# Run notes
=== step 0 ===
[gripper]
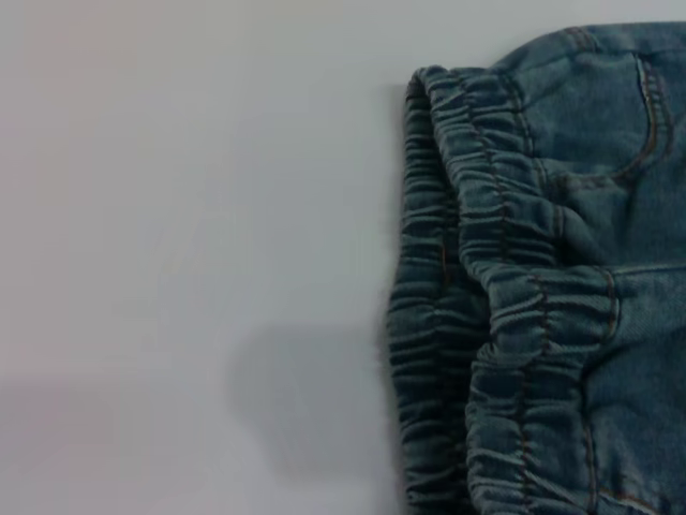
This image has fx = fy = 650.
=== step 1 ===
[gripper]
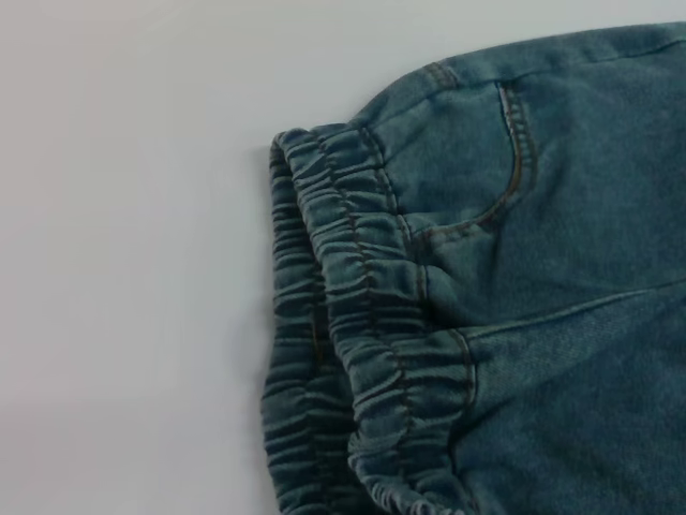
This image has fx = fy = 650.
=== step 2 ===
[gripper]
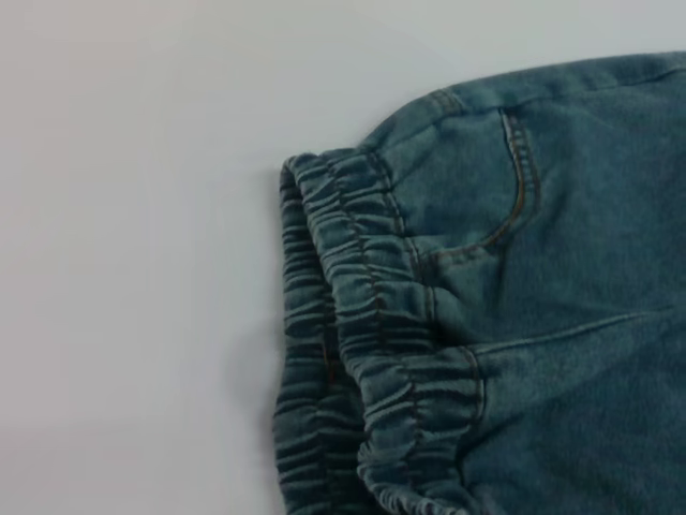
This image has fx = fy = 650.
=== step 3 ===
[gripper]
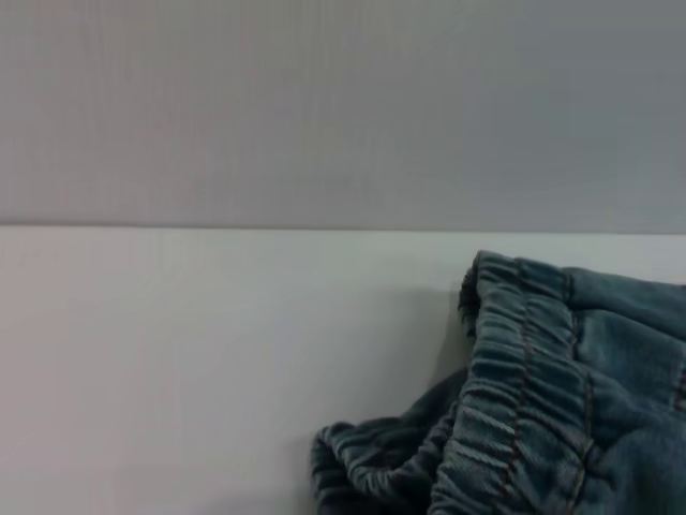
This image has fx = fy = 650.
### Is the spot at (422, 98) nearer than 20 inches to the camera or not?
yes

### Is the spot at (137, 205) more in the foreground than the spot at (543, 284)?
no

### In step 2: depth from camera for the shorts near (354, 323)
Maybe 10.6 inches.

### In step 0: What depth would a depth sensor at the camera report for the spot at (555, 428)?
It's 9.1 inches away.

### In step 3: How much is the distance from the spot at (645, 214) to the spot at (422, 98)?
~6.2 inches

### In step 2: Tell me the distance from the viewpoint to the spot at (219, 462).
It's 10.0 inches away.

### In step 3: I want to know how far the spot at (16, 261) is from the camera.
Around 11.8 inches.

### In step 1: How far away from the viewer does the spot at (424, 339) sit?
I'd say 9.9 inches.

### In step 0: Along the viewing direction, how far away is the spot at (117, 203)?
Roughly 10.6 inches.

